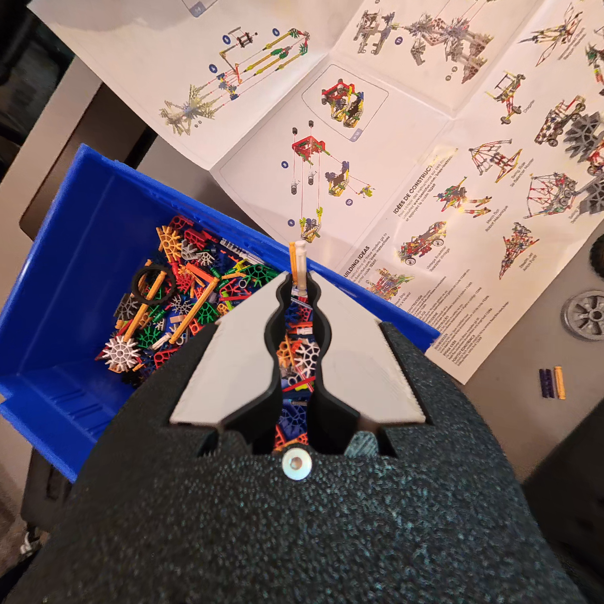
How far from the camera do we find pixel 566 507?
0.184 metres

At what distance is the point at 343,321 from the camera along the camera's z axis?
9.7 centimetres

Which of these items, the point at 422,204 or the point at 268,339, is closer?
the point at 268,339

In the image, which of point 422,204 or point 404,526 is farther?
point 422,204

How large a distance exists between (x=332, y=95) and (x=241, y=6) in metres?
0.105

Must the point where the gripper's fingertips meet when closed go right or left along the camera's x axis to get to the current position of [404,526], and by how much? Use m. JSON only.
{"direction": "right", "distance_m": 0.017}

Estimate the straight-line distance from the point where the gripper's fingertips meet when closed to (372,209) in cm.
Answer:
13.3

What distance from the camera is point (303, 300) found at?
23.9 cm

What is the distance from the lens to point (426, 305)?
9.00 inches

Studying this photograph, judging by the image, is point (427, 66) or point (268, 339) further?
point (427, 66)

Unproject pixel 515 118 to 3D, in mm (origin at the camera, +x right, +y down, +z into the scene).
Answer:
(181, -156, 215)

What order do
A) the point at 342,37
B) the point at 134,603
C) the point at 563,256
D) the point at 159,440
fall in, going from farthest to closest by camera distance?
1. the point at 342,37
2. the point at 563,256
3. the point at 159,440
4. the point at 134,603

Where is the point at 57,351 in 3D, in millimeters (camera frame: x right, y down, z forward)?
(-238, 49, 247)

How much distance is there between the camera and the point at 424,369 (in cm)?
7.7

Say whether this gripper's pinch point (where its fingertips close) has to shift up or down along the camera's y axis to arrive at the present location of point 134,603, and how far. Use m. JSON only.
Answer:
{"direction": "down", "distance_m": 0.058}

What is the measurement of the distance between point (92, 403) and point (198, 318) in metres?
0.119

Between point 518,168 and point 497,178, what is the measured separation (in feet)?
0.057

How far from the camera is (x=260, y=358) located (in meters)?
0.080

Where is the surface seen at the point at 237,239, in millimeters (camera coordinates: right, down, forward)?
(-52, -51, 207)

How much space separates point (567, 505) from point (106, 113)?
0.593m

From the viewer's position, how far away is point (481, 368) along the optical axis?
21.8 centimetres

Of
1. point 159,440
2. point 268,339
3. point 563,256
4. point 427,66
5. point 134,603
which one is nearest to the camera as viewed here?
point 134,603

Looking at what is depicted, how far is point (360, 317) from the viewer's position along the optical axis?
98 mm

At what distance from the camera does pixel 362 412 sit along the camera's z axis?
0.213 feet

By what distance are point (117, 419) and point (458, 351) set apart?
0.795ft

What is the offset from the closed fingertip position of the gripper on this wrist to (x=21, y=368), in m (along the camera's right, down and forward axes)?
(-0.252, 0.075, 0.076)

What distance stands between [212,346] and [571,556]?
289mm
